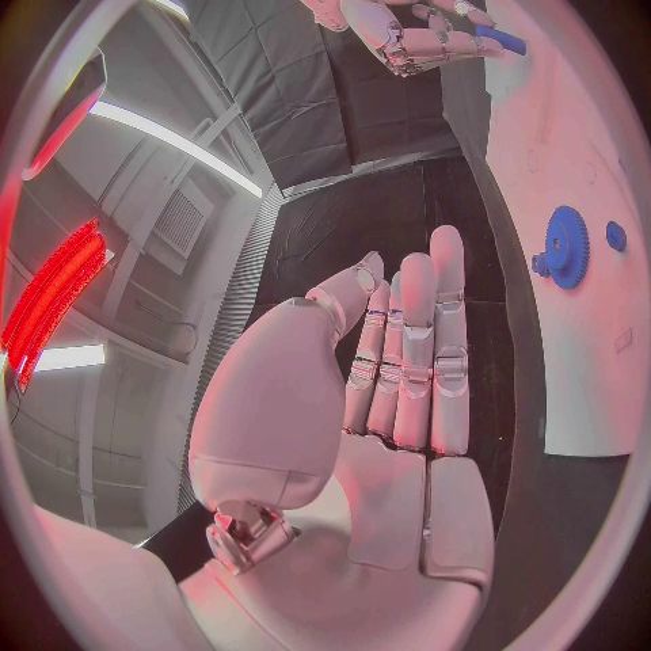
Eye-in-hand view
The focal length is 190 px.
The distance of the surface at [476, 252] from the surface at [206, 350] is about 198.3 centimetres.
The camera is separated from the surface at [206, 350] by 143.9 centimetres.
From where the picture was taken, the surface at [384, 193] is about 94.4 centimetres away.
Of the surface at [472, 179] and the surface at [181, 183], the shallower in depth is the surface at [472, 179].
The real-world distance between the surface at [464, 168] and the surface at [369, 224] is approximately 67.0 centimetres.
As the crow flies, the surface at [384, 193] to the surface at [181, 183] is 203.6 centimetres.
Comparing the surface at [476, 252] with the surface at [369, 224], the nearer to the camera is the surface at [476, 252].
The camera is separated from the surface at [464, 168] by 75.6 centimetres.
